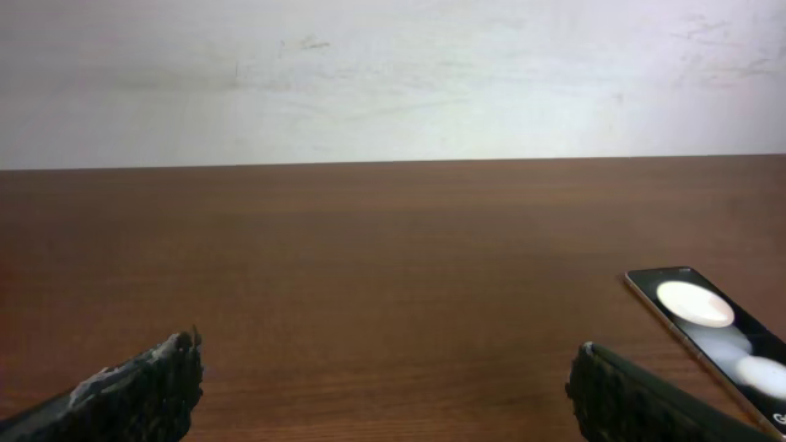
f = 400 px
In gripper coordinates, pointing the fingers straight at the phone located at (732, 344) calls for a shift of 264 mm to the right and 148 mm down.
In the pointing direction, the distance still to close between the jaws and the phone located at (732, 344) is 163 mm.
